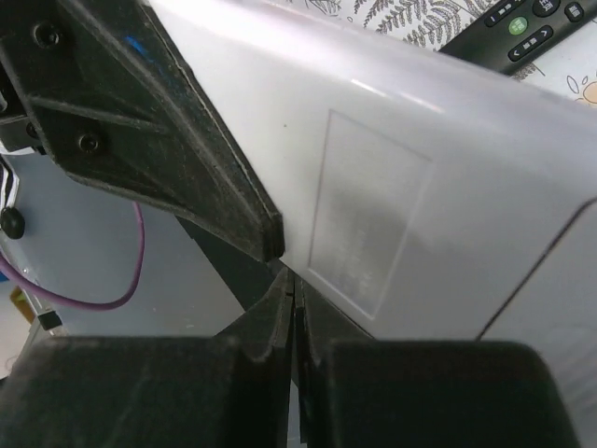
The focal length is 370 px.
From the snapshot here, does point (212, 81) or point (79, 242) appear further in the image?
point (79, 242)

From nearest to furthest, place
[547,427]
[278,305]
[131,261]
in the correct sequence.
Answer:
[547,427] → [278,305] → [131,261]

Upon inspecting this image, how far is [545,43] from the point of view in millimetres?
198

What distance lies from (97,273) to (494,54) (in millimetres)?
535

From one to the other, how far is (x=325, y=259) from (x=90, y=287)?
22.29 inches

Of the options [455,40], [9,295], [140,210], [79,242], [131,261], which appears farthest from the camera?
[9,295]

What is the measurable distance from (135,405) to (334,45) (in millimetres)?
53

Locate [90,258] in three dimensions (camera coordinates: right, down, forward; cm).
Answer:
(-30.1, 4.3, 52.5)

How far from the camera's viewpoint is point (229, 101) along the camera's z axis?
0.07 meters

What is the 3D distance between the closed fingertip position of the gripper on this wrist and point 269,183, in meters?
0.08

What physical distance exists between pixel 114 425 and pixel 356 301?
53 mm

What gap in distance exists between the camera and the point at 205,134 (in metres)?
0.08

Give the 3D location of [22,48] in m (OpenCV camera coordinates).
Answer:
(-0.070, -0.046, 0.092)

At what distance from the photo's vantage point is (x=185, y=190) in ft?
0.30

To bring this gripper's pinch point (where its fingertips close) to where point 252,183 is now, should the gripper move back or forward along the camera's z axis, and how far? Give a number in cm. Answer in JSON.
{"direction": "back", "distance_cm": 7.1}

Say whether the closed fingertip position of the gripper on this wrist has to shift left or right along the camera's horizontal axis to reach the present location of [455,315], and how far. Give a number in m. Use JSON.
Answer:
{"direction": "right", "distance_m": 0.026}

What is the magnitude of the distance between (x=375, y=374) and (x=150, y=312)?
0.49 m

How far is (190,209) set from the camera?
0.314ft

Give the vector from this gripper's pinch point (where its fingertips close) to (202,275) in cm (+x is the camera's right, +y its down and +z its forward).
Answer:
(-10.3, 3.3, 25.1)

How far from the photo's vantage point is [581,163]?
0.04 meters

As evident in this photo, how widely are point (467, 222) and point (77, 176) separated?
10.9cm

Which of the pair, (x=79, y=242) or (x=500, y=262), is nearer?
(x=500, y=262)

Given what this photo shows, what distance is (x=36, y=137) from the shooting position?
4.50 inches

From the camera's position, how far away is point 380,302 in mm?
70

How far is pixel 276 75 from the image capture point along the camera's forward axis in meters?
0.06

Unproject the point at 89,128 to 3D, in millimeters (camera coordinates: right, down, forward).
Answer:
(-63, -30, 109)

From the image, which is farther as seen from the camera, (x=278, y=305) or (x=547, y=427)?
(x=278, y=305)
